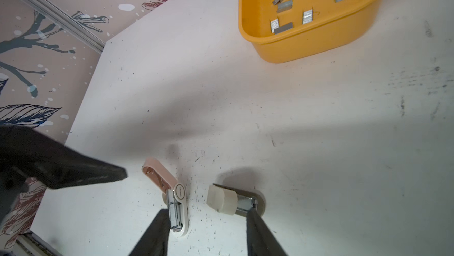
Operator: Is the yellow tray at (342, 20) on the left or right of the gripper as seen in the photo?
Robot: Easy: right.
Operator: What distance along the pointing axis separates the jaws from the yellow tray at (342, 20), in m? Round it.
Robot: 0.14 metres.
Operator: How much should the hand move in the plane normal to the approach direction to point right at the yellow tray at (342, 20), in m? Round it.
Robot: It's 0.14 metres to the right and 0.09 metres up in the gripper's frame.
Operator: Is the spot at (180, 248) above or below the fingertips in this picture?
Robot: In the picture, the spot at (180, 248) is below the fingertips.
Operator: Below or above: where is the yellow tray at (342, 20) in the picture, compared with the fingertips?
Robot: In the picture, the yellow tray at (342, 20) is above the fingertips.
